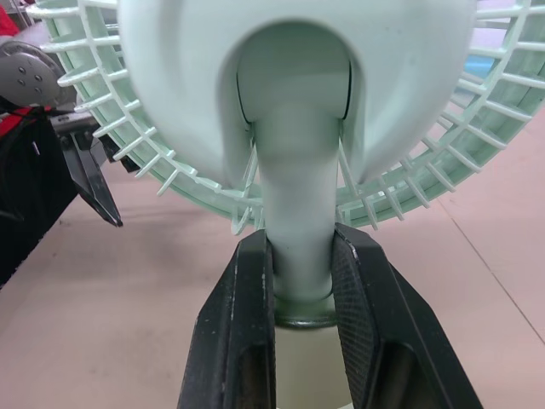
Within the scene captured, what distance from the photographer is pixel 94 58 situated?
0.091 m

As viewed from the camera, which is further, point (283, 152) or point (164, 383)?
point (164, 383)

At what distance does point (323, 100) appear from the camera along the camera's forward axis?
2.47 inches

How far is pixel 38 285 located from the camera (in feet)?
0.870

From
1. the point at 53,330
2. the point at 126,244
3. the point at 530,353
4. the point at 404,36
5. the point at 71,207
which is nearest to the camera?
the point at 404,36

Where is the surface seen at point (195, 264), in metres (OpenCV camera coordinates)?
(-0.061, 0.044, 0.268)

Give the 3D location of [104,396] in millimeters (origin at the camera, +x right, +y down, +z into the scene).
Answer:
(-95, 106, 189)

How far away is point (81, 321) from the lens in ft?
0.763

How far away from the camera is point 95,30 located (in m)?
0.088

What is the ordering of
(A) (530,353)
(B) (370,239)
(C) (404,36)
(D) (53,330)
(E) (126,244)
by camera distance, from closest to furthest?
(C) (404,36) < (B) (370,239) < (A) (530,353) < (D) (53,330) < (E) (126,244)

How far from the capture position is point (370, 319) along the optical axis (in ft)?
0.198

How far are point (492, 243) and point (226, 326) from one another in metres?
0.269

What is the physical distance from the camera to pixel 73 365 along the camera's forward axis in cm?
20.6

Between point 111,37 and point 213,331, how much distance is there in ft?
0.263

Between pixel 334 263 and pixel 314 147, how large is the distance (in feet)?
0.112

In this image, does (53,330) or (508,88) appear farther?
(53,330)

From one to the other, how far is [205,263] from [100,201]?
101 mm

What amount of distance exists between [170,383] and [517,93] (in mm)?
207

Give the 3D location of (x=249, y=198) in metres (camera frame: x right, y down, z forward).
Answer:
(-0.008, -0.004, 0.113)

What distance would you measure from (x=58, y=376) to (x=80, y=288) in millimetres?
72

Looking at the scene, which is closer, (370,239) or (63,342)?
(370,239)

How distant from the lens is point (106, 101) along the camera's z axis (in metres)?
0.098

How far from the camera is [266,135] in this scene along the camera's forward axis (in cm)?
6.9
